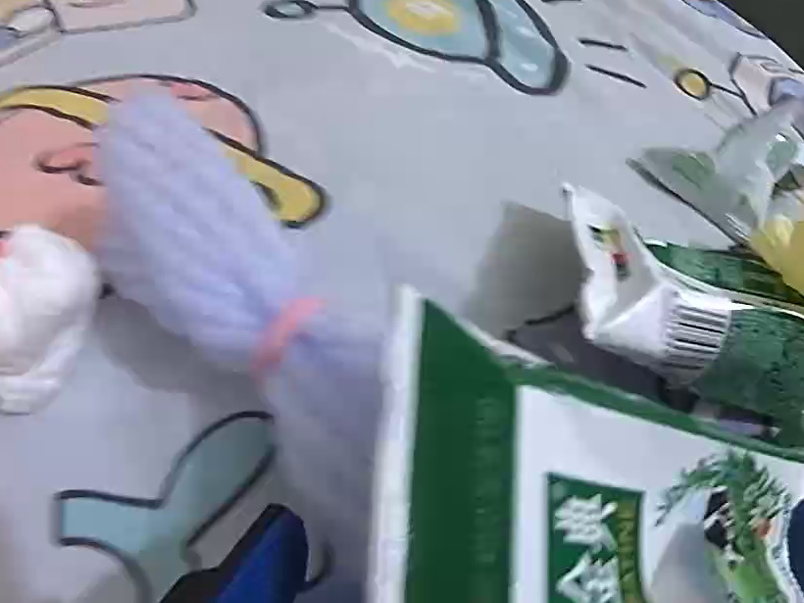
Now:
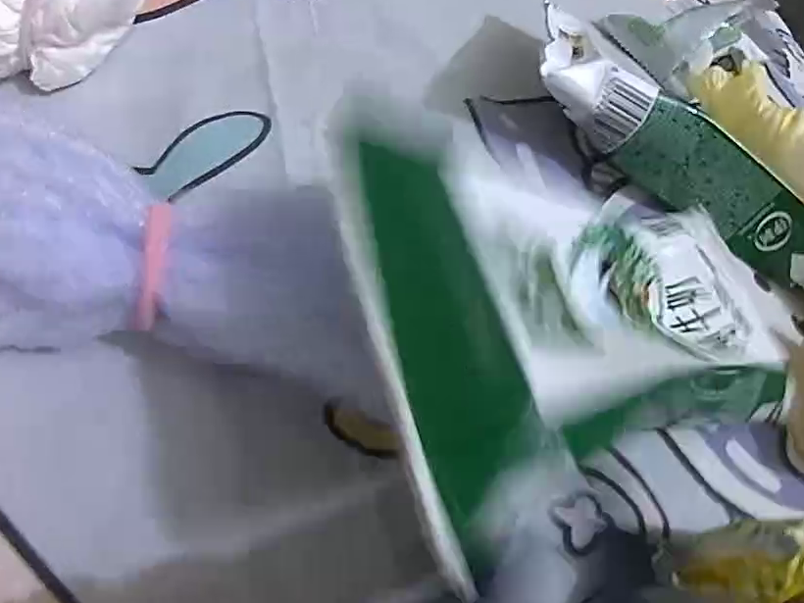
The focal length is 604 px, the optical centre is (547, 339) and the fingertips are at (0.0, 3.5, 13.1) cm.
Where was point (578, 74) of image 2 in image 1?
[633, 318]
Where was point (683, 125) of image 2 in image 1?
[767, 332]
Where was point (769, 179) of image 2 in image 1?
out of view
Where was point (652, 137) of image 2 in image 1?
[732, 357]
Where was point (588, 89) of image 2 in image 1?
[650, 335]
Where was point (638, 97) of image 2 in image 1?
[710, 320]
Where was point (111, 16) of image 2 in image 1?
[62, 324]
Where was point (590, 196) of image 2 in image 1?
[672, 412]
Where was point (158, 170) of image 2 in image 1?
[166, 505]
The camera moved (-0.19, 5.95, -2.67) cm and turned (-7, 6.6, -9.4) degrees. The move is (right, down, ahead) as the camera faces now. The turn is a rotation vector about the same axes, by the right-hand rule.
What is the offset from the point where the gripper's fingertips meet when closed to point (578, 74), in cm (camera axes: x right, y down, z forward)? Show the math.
In image 1: (633, 318)
Lens distortion: too large to triangulate
Estimated depth ≈ 17.6 cm
Right of the camera ≈ 1.0 cm
Down from the camera ≈ -8.3 cm
From the fingertips = (right, down, depth) - fingertips = (1.0, -8.3, 17.6) - (0.0, 3.5, 13.1) = (1.0, -11.8, 4.5) cm
Would closing now pinch that exact spot? no
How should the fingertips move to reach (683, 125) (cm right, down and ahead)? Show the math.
In image 1: (767, 332)
Lens distortion: too large to triangulate
Estimated depth ≈ 19.6 cm
Right of the camera ≈ 4.7 cm
Down from the camera ≈ -7.4 cm
From the fingertips = (right, down, depth) - fingertips = (4.7, -7.4, 19.6) - (0.0, 3.5, 13.1) = (4.7, -10.9, 6.5) cm
Would closing now pinch that exact spot? no
